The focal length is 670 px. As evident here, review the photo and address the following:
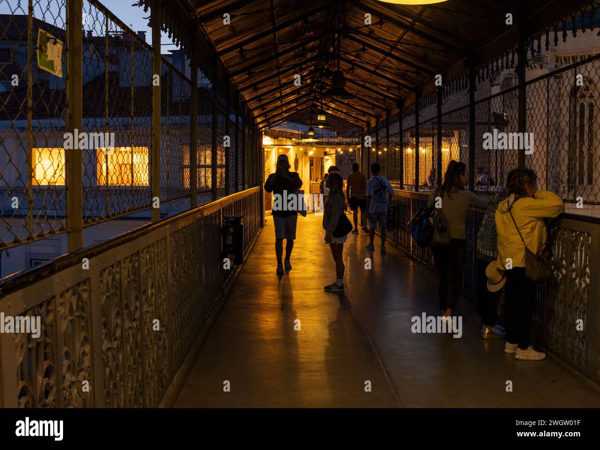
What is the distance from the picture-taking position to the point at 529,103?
540 inches

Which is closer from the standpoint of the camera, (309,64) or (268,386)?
(268,386)

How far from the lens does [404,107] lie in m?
14.6

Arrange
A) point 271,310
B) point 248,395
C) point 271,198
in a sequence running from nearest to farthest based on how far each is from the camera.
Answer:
1. point 248,395
2. point 271,310
3. point 271,198

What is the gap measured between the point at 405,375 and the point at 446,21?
16.5ft

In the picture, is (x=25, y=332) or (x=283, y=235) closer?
(x=25, y=332)

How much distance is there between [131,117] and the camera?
433 cm

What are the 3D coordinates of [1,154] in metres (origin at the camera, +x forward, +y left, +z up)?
(10.91, 4.84, 1.14)

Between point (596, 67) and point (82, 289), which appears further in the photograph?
point (596, 67)

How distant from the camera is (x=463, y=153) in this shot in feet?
44.7

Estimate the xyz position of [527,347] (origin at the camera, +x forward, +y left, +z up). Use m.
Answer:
(5.57, -1.88, -1.01)

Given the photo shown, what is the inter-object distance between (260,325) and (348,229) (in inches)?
90.1

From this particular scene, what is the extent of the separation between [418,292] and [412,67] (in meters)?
4.76

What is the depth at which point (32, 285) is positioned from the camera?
2208 millimetres

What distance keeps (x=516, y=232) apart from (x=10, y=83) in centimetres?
417

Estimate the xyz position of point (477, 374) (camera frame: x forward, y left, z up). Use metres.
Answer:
(5.11, -1.35, -1.14)

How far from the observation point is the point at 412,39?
32.6ft

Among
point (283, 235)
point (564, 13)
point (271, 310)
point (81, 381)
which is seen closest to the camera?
point (81, 381)

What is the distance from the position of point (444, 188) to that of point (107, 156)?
3970 mm

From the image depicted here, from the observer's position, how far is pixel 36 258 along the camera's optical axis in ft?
57.3

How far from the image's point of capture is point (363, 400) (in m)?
4.49

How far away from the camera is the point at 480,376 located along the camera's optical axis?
5075 mm

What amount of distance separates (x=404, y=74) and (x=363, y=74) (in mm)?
1810
